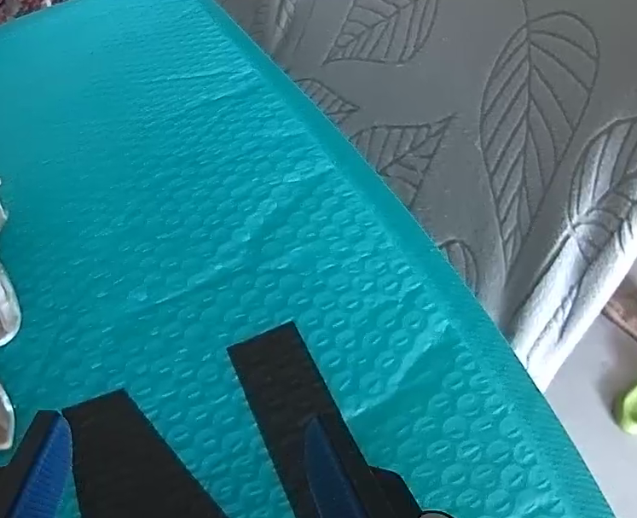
Question: I want the one farther from the camera, point x=527, y=490 or point x=533, y=364. Reply in plain English.
Answer: Point x=533, y=364 is more distant.

Question: Say how far point x=533, y=364 is from point x=468, y=219. (Unit: inches) Reply in plain English.
Answer: Approximately 4.2 in.

Question: What's the straight distance from point x=32, y=125 over to point x=248, y=171 (inches)? Reply in plain English.
Answer: About 5.8 in.

Question: How far into the scene is point x=468, y=219, counting from the camera (inches)? Reply in plain English.
Answer: Its depth is about 13.8 in.

Question: Along the viewing direction, how far away is point x=32, y=125 (inches)? Reply in plain English.
Answer: 10.6 in.

